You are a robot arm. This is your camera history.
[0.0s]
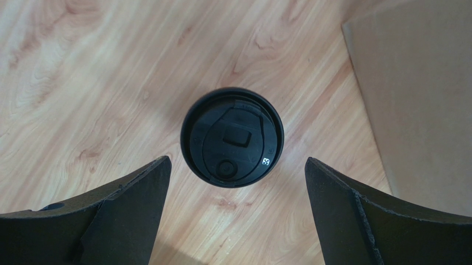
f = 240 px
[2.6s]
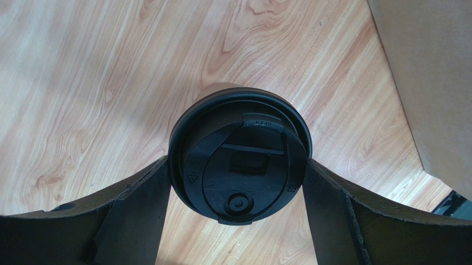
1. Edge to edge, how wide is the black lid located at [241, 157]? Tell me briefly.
The physical width of the black lid located at [241, 157] comes out to 79 mm.
